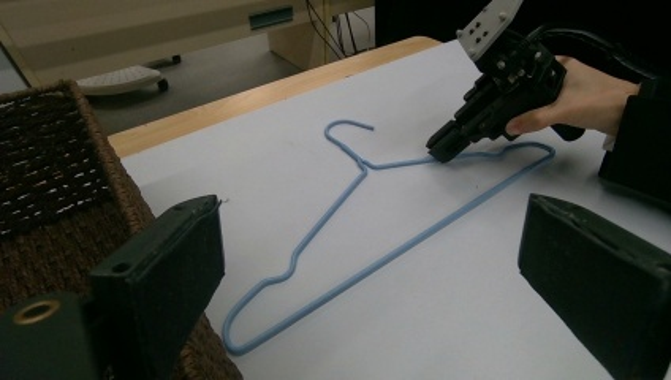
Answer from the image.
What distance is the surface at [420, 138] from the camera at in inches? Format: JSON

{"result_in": 16}

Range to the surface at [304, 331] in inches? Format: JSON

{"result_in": 10}

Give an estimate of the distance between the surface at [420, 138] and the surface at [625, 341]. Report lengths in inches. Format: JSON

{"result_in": 14}

